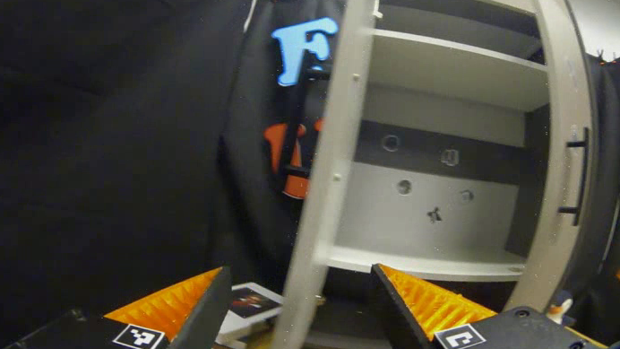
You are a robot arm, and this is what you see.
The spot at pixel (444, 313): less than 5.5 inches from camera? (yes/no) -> Yes
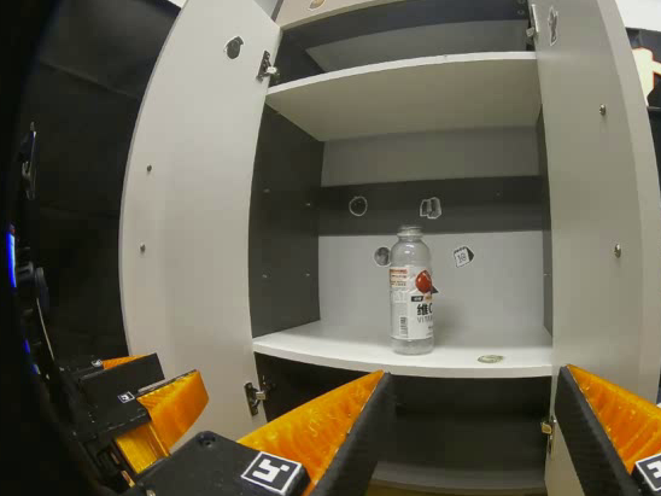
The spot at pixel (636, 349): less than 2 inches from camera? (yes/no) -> No
